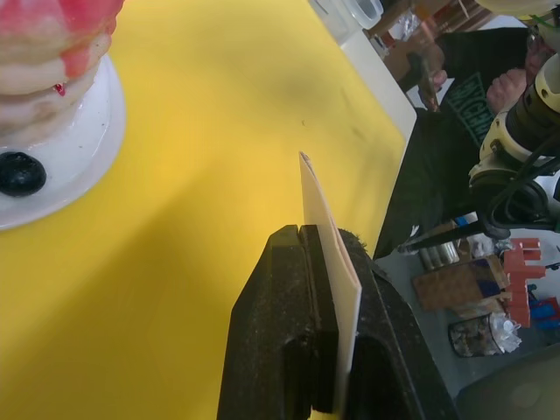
Depth estimate for the spot at pixel 134,142, please. I need it in centimeters. Digits only.
=> 14.7
Work out how far the spot at pixel 76,115 is from the camera's viewpoint. I need it in centimeters. Digits only.
=> 11.8
What is the distance between the camera and the spot at pixel 68,318, in centimeters? Digits only.
=> 10.5
Say whether the spot at pixel 105,203 is located less than 19cm from the camera that shot this. (yes/no)
=> yes
Need to know the nearer one: the spot at pixel 95,196 or the spot at pixel 17,369.
=> spot at pixel 17,369
